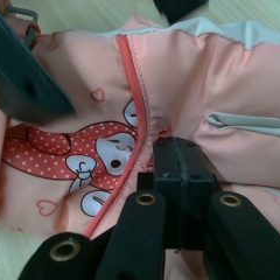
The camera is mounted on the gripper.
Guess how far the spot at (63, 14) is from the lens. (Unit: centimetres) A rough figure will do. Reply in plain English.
The distance from the camera to the spot at (63, 14) is 22 cm.

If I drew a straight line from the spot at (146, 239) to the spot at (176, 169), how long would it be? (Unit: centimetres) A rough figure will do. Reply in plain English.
Taking depth into account, the spot at (146, 239) and the spot at (176, 169) are 3 cm apart.

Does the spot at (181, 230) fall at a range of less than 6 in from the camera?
yes

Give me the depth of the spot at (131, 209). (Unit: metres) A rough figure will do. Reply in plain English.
The depth of the spot at (131, 209) is 0.06 m.

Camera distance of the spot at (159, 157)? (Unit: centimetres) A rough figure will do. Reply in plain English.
Along the camera's viewing axis, the spot at (159, 157) is 8 cm out.

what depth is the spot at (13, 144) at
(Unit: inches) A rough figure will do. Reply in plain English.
The camera is separated from the spot at (13, 144) by 4 in.

